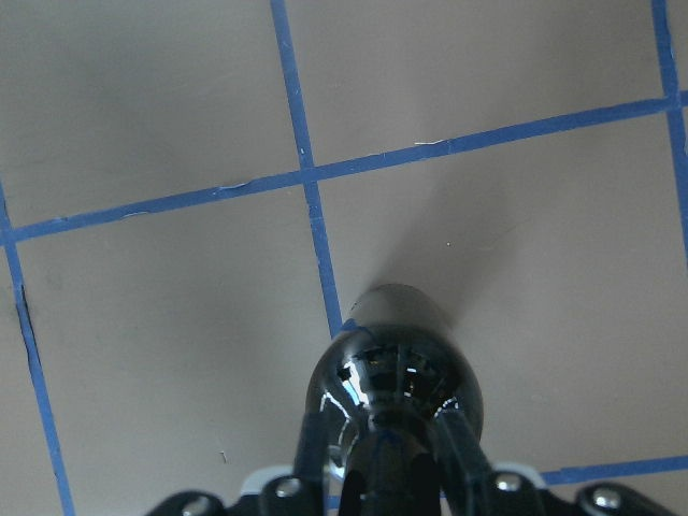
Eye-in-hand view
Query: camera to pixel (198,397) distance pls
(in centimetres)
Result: Close to 37.3 cm.
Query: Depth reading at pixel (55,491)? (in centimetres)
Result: About 39.6 cm.
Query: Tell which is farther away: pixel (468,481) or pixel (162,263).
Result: That's pixel (162,263).
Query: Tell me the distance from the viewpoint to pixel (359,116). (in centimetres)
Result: Close to 34.1 cm.
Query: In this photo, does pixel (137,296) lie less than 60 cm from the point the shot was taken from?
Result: yes
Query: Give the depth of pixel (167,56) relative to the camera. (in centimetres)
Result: It's about 35.4 cm away.
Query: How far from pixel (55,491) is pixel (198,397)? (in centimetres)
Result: About 15.0 cm apart.
